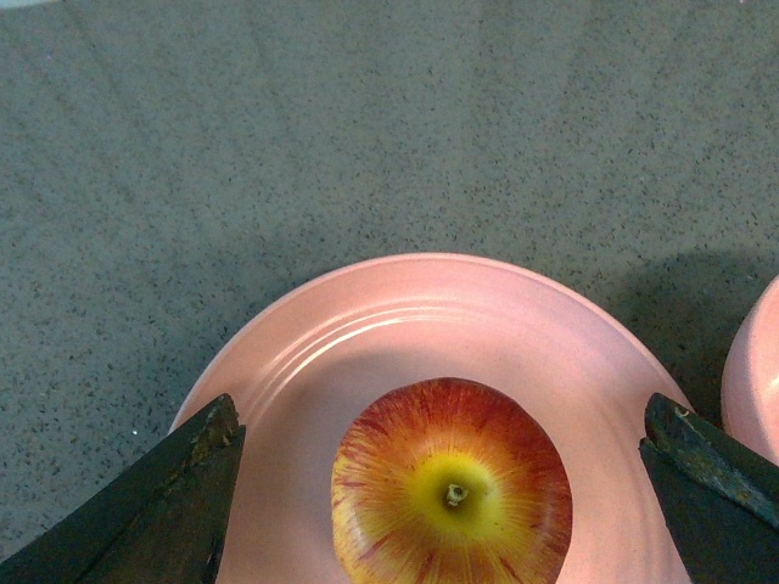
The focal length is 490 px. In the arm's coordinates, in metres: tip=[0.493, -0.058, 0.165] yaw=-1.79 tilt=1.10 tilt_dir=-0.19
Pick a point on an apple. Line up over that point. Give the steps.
Apple: at (450, 493)
Where the gripper would land: (427, 447)
Offset right in the image ≈ 0.006 m
Offset up in the image ≈ -0.012 m
Image right, in the arm's axes = (cos(yaw), sin(yaw)) = (cos(-1.79), sin(-1.79)) = (-0.217, -0.976)
Image up, in the arm's axes = (-sin(yaw), cos(yaw)) = (0.976, -0.217)
Move = offset right * image right + offset up * image up = 0.006 * (-0.217, -0.976) + (-0.012) * (0.976, -0.217) = (-0.013, -0.003) m
Target = tip + move = (0.493, -0.058) + (-0.013, -0.003) = (0.480, -0.061) m
Length of the move = sqrt((-0.013)^2 + (-0.003)^2) = 0.013 m
Lined up to begin with (within 0.02 m)? 0.013 < 0.02, so yes
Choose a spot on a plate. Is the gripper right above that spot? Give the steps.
Plate: at (380, 325)
Where the gripper would land: (427, 447)
Offset right in the image ≈ -0.017 m
Offset up in the image ≈ 0.069 m
Image right, in the arm's axes = (cos(yaw), sin(yaw)) = (cos(-1.79), sin(-1.79)) = (-0.217, -0.976)
Image up, in the arm's axes = (-sin(yaw), cos(yaw)) = (0.976, -0.217)
Move = offset right * image right + offset up * image up = -0.017 * (-0.217, -0.976) + 0.069 * (0.976, -0.217) = (0.071, 0.002) m
Target = tip + move = (0.493, -0.058) + (0.071, 0.002) = (0.564, -0.056) m
Length of the move = sqrt(0.071^2 + 0.002^2) = 0.071 m
Lined up (within 0.02 m)? 0.071 >= 0.02, so no
